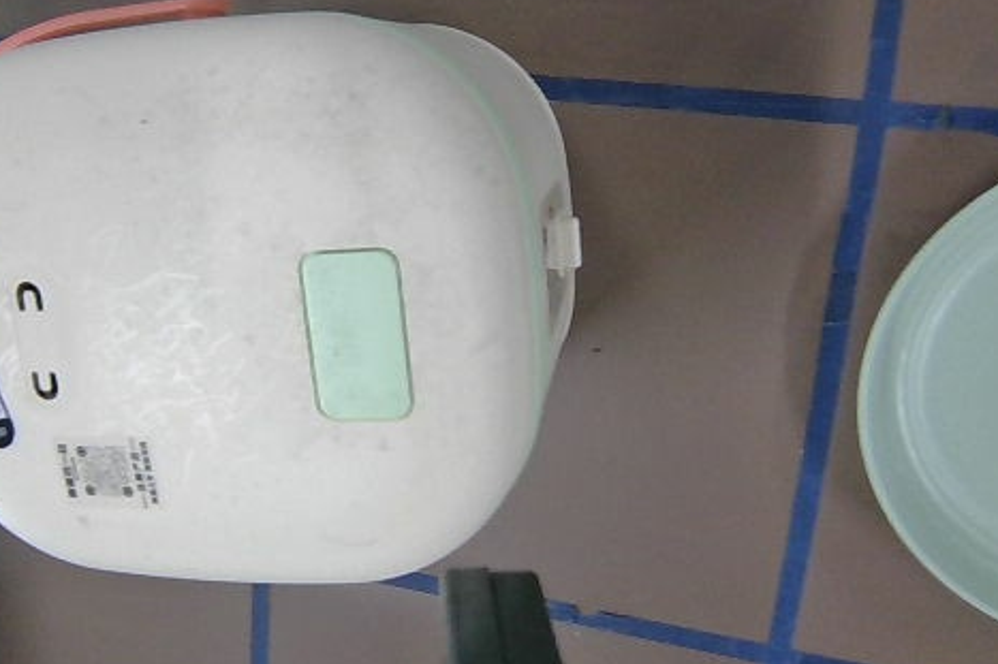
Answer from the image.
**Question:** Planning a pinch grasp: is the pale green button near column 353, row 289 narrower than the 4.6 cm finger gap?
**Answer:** yes

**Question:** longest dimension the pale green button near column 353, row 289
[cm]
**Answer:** 4.4

